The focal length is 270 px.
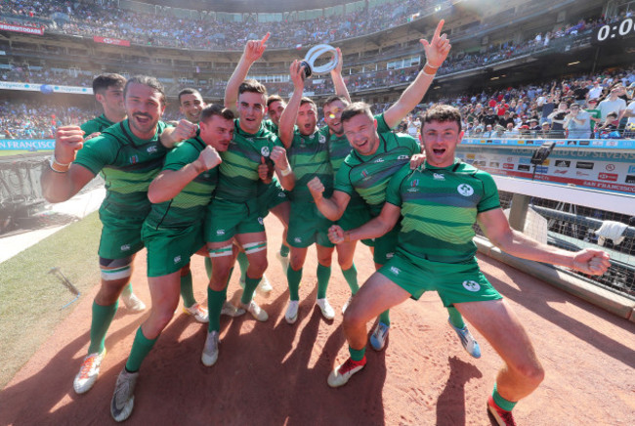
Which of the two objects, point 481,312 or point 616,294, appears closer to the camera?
point 481,312

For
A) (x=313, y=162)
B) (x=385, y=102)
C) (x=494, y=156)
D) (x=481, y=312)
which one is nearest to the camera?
(x=481, y=312)

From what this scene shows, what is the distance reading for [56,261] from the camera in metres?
4.68

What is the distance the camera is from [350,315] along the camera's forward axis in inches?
98.5

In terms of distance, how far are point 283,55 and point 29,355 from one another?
40619 millimetres

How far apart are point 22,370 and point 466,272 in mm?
4391

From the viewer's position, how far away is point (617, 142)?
834 cm

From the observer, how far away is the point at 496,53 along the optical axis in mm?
21422

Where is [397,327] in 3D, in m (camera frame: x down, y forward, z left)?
(1.42, 3.40, -0.99)

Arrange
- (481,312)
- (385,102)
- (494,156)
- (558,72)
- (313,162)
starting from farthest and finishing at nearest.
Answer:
(385,102) > (558,72) > (494,156) > (313,162) > (481,312)

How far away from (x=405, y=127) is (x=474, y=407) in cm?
1978

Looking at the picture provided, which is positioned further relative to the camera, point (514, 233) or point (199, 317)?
point (199, 317)

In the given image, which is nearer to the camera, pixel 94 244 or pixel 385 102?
pixel 94 244

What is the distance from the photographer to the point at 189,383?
2615 mm

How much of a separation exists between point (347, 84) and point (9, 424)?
34829 mm

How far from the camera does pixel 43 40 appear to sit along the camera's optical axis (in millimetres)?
30562

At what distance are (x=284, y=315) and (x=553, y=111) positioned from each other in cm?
1495

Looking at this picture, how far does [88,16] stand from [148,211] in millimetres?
49338

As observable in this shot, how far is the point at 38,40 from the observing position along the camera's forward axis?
30.5m

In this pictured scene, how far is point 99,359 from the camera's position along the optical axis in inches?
109

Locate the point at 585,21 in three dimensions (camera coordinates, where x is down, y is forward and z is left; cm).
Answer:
(-1308, 1869, -1827)

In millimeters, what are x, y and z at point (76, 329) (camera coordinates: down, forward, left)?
(1398, 3283, 2883)

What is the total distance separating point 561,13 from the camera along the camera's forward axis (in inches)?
776
